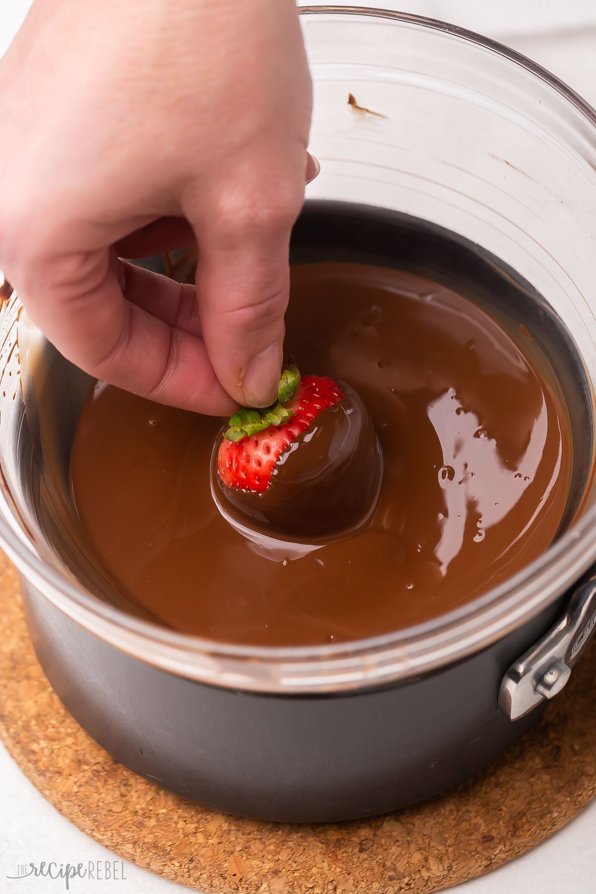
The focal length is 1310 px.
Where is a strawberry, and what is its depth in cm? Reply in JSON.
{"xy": [272, 429], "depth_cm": 35.7}
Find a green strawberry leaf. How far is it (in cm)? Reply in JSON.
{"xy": [268, 414], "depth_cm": 35.4}
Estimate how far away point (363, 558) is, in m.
0.360
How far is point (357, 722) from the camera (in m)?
0.315
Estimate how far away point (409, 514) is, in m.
0.368
